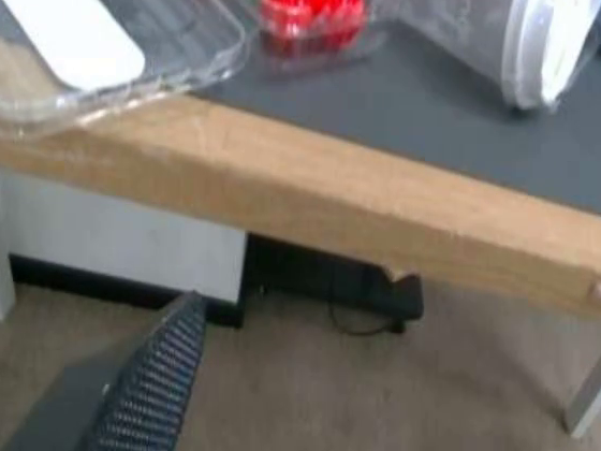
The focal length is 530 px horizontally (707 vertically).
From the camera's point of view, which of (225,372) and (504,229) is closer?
(504,229)

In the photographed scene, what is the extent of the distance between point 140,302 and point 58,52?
92.4 cm

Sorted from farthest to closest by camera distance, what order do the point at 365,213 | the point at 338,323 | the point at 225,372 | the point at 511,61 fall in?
1. the point at 338,323
2. the point at 225,372
3. the point at 511,61
4. the point at 365,213

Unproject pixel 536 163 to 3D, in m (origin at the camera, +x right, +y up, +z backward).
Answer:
(0.114, 0.022, -0.238)

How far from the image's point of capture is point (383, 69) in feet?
0.896

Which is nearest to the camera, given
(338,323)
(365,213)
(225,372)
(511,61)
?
(365,213)

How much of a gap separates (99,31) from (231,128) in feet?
0.207

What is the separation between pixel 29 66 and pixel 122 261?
0.892 metres

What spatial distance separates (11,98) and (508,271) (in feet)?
0.598

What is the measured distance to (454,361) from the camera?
3.822 feet

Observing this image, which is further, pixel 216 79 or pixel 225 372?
pixel 225 372

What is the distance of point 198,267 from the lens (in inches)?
41.50

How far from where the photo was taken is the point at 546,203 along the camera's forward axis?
0.710ft

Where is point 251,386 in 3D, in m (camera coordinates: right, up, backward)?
(-0.089, -0.235, -1.025)

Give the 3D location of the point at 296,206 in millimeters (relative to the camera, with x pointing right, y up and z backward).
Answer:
(0, 5, -196)

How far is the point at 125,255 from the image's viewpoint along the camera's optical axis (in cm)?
104.8

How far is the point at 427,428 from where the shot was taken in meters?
1.031

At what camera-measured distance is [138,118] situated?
7.88 inches

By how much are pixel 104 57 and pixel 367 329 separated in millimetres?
1019

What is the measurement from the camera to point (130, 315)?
108.8cm

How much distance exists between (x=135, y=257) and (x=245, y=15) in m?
0.883

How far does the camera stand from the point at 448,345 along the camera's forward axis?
1193mm

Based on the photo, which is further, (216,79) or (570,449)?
(570,449)
